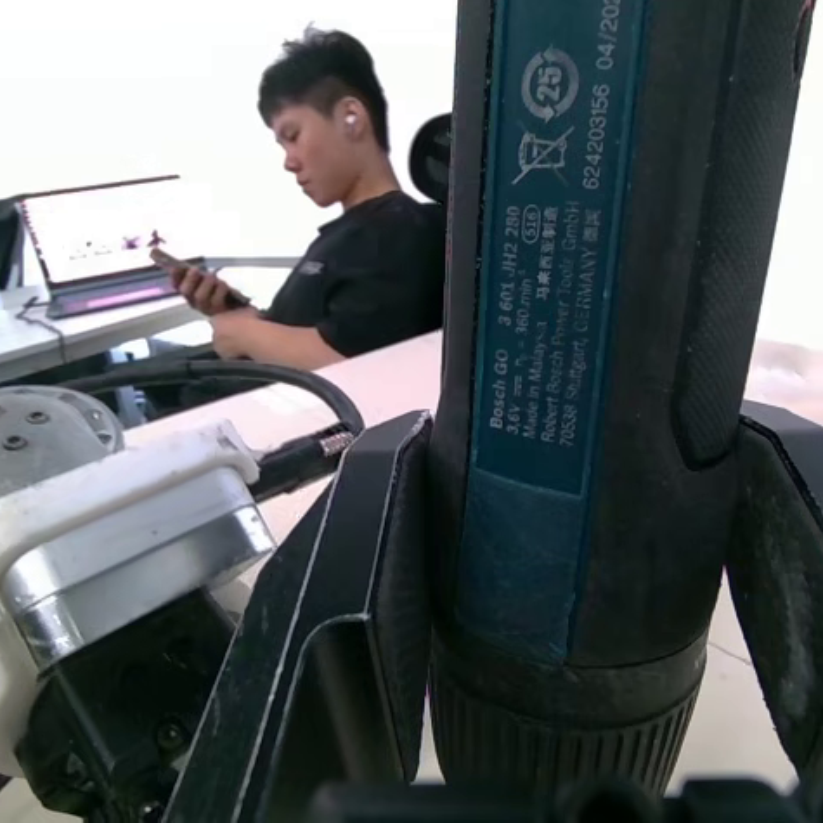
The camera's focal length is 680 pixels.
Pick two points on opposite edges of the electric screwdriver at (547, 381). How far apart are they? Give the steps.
True span ≈ 3.2 cm
Edge pixels: (442, 374), (741, 394)
Apparent span = √((741 − 442)² + (394 − 374)²) = 300 px
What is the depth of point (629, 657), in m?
0.078
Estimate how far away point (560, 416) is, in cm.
6.8
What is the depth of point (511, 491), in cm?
7.3
